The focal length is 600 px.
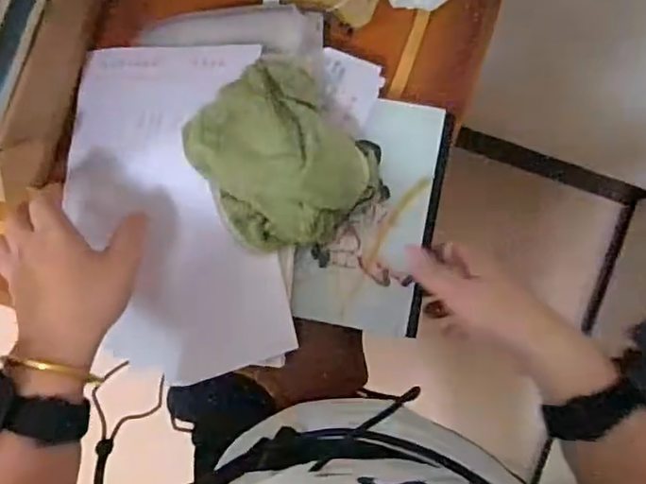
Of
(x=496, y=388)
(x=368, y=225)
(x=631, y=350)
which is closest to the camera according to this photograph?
(x=631, y=350)

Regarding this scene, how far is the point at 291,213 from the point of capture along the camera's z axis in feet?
1.519

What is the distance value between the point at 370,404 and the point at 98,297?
0.225 metres

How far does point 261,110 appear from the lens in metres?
0.456

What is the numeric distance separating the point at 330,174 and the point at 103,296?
7.38 inches

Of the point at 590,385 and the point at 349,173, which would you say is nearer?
the point at 590,385

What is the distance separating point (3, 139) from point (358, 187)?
0.274 meters

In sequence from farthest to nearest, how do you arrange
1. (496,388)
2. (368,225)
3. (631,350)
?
1. (368,225)
2. (496,388)
3. (631,350)

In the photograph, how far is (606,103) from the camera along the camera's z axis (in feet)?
3.309

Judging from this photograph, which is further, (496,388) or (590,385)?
(496,388)

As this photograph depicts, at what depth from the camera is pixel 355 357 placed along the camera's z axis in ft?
1.745

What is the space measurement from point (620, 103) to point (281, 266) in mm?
769

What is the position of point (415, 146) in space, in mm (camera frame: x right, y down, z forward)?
(78, -81, 508)

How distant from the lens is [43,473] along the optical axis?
1.170 ft

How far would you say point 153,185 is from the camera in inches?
20.24

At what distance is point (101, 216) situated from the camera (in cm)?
51.7

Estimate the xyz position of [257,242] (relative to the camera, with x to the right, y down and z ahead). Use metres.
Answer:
(-0.052, 0.000, 0.477)

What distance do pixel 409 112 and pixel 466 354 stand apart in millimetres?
206

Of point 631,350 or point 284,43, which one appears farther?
point 284,43

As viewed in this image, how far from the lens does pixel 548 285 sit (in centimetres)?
104.2

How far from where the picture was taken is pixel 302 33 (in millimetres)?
514

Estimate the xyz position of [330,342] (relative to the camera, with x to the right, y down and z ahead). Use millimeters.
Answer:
(6, 89, 533)

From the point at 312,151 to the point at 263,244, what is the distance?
8.2 centimetres
